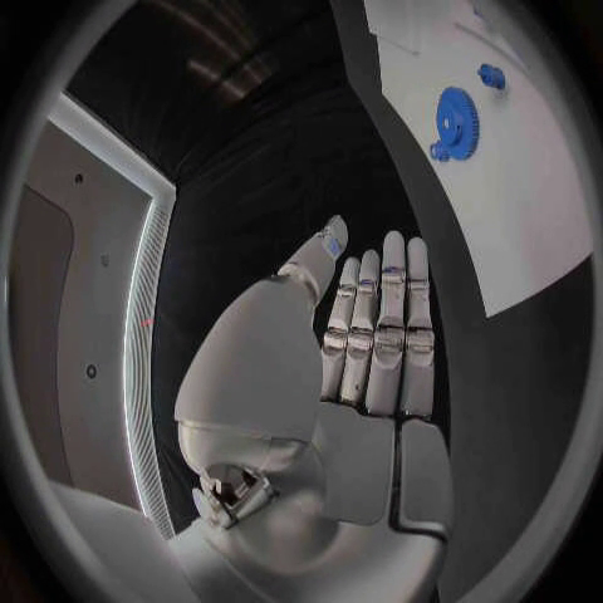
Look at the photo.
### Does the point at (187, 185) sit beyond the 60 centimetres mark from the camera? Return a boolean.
True

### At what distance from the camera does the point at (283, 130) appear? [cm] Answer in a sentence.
The distance from the camera to the point at (283, 130) is 86.5 centimetres.

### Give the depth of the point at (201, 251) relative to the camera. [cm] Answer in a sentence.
The distance from the camera to the point at (201, 251) is 97.4 centimetres.

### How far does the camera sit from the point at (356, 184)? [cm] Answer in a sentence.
The camera is separated from the point at (356, 184) by 68.0 centimetres.

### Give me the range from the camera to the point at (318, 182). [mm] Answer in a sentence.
The camera is separated from the point at (318, 182) by 745 millimetres.

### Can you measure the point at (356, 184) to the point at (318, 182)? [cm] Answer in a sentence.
A string stretched from the point at (356, 184) to the point at (318, 182) would measure 18.2 centimetres.

